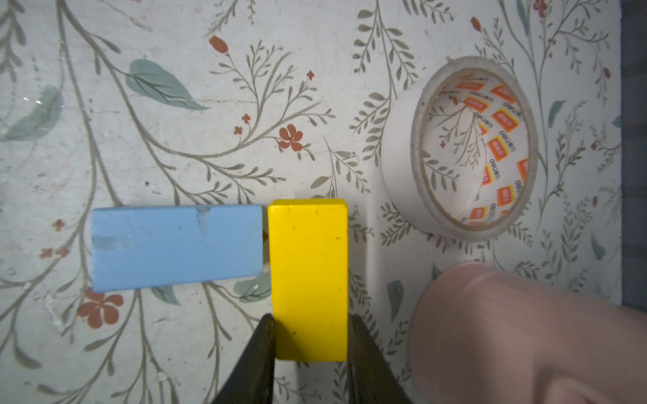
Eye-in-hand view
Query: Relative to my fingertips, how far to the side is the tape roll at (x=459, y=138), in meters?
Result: right: 0.095 meters
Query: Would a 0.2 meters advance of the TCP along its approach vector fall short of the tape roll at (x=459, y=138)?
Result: no
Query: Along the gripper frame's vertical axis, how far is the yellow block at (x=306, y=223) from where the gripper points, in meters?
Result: up: 0.043 meters
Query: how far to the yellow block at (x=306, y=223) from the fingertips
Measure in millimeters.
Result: approx. 44 millimeters
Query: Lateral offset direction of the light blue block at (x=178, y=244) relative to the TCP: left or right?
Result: left
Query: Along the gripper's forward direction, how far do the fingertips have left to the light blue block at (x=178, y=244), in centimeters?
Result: approx. 0.9 centimeters
